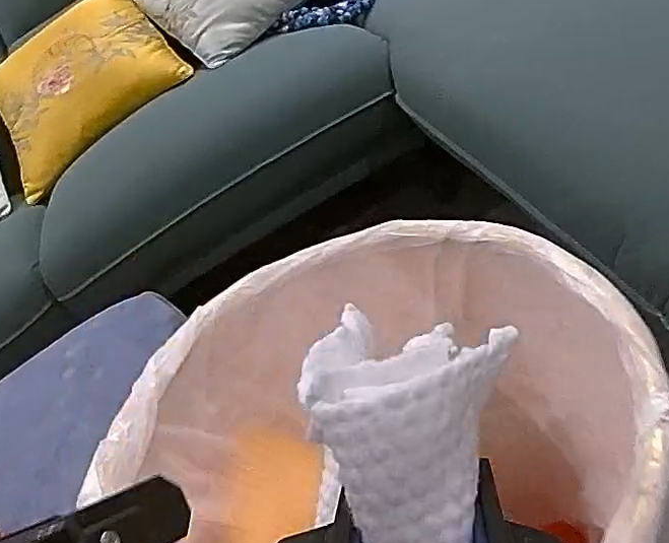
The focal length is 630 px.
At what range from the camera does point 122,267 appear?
1021mm

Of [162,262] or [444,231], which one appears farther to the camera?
[162,262]

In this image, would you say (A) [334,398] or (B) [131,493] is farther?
(B) [131,493]

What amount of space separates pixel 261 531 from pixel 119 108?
108.4cm

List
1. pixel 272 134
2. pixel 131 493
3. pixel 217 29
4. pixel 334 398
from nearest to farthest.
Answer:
pixel 334 398 < pixel 131 493 < pixel 272 134 < pixel 217 29

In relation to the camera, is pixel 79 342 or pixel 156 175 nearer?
pixel 79 342

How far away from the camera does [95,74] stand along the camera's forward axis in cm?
120.3

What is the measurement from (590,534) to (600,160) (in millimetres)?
359

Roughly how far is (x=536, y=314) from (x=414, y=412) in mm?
211

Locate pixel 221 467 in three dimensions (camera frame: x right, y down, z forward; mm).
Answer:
(-64, 106, 332)

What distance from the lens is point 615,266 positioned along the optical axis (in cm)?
52.7

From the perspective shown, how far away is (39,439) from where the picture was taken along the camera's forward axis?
0.491 meters

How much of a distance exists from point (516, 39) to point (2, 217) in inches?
41.68

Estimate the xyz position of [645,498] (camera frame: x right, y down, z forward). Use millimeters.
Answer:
(92, 67, 163)

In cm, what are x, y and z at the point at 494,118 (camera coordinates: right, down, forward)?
(18.3, -18.1, 70.4)

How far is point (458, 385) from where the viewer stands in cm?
9.6

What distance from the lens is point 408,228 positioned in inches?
12.55

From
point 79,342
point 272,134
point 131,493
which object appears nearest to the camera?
point 131,493

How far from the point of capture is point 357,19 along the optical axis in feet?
3.812

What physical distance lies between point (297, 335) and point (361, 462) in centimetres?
25.6

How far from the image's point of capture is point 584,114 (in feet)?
1.941

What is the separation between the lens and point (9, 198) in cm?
126.2

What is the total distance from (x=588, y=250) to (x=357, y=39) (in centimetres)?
65.6
